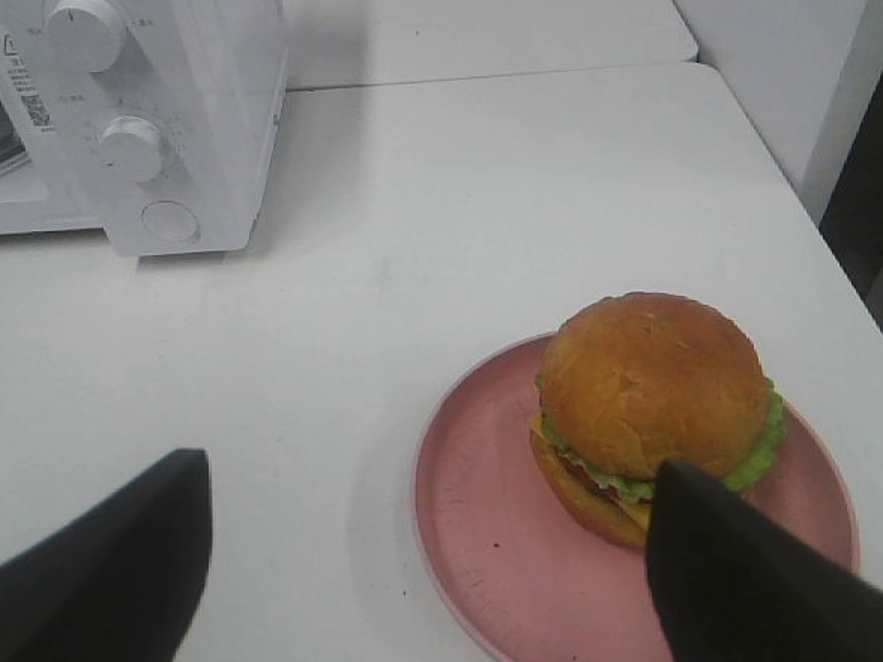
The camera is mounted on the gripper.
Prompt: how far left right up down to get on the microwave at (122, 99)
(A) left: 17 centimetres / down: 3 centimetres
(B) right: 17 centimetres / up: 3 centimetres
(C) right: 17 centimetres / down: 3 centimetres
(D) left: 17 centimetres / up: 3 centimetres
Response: (D)

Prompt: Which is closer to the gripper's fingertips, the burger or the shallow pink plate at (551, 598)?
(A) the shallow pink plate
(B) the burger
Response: (B)

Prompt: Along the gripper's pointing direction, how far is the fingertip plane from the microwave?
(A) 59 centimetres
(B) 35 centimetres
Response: (B)

